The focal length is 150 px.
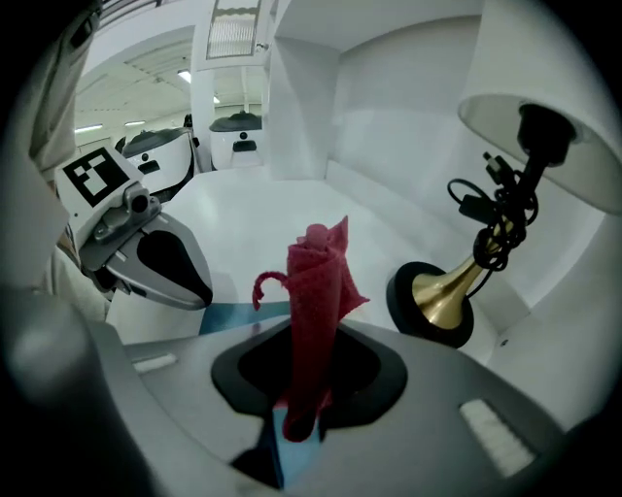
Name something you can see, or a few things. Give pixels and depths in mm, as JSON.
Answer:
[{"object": "red cloth", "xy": [316, 286], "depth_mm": 76}]

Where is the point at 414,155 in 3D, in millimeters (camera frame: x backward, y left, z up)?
(-249, -213, 192)

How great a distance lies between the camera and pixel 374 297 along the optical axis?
0.17 metres

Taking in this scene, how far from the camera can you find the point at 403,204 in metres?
0.28

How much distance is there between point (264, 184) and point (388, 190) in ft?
1.24

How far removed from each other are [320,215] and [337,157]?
0.33 meters

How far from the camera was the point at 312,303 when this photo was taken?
0.07m

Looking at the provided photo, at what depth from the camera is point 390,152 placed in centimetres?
30.5

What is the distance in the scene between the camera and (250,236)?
0.836 ft

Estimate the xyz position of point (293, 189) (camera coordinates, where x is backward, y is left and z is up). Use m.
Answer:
(-0.440, 0.066, 0.174)

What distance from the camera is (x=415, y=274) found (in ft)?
0.57

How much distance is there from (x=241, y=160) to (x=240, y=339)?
44.20 inches

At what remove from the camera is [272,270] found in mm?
205

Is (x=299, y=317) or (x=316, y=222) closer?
(x=299, y=317)

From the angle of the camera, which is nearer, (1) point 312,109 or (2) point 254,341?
(2) point 254,341

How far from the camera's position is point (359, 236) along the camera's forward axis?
27.0 centimetres

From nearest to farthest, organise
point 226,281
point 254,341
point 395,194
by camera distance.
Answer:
1. point 254,341
2. point 226,281
3. point 395,194

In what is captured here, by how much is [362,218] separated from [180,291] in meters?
0.33
